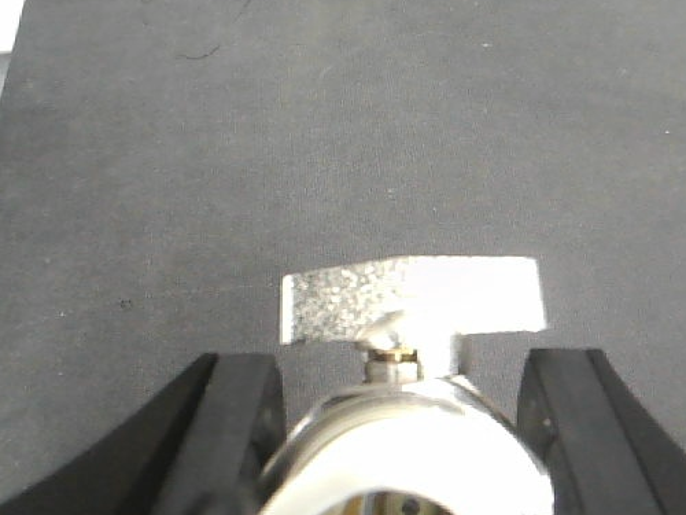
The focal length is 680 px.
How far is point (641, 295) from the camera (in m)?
0.48
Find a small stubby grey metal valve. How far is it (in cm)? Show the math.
Position in the image: (408, 308)
Edge pixels: (404, 257), (419, 378)
Apparent size = √((419 - 404)² + (378 - 257)²) = 122 px
Real size ≈ 2.1 cm
Depth = focal length · real size / apparent size = 680 · 2.1 / 122 = 11.7 cm
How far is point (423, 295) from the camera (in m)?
0.12
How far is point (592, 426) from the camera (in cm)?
9.1
